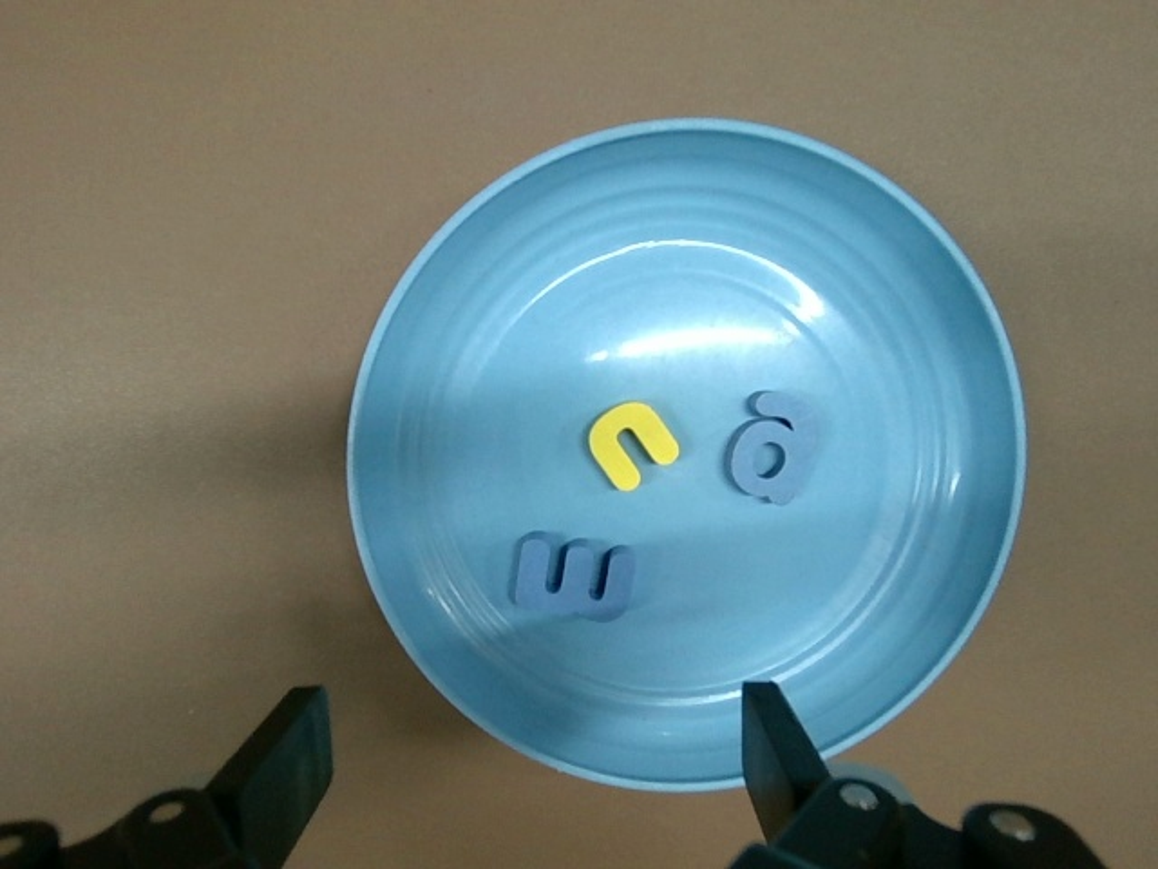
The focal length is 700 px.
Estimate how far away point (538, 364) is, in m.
0.217
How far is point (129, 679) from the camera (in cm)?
23.0
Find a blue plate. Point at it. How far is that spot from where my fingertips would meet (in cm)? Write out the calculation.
Where the fingertips would meet: at (536, 692), depth ≈ 16.4 cm
Blue plate: at (726, 279), depth ≈ 21.5 cm
Forward = object depth - fingertip depth = 21.5 - 16.4 = 5.1 cm
Right of the fingertips ≈ 5.5 cm
Down from the fingertips ≈ -10.8 cm
Distance = sqrt(forward^2 + right^2 + down^2) = sqrt(5.1^2 + 5.5^2 + (-10.8)^2) = 13.1 cm
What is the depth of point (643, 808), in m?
0.239
